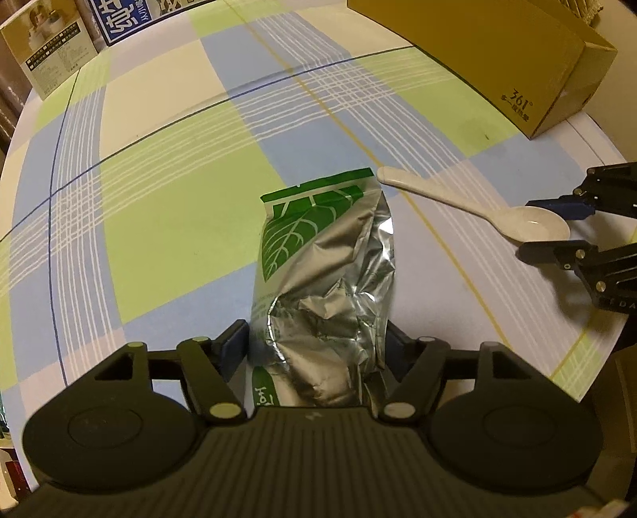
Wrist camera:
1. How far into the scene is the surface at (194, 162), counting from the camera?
Approx. 8.8 in
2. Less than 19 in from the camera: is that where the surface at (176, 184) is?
Yes
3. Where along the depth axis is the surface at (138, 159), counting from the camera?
Approx. 9.0 in
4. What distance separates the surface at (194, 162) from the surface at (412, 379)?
Approx. 8.8 in
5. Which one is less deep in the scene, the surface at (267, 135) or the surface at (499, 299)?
The surface at (499, 299)
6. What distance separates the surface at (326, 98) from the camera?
Approx. 9.9 in
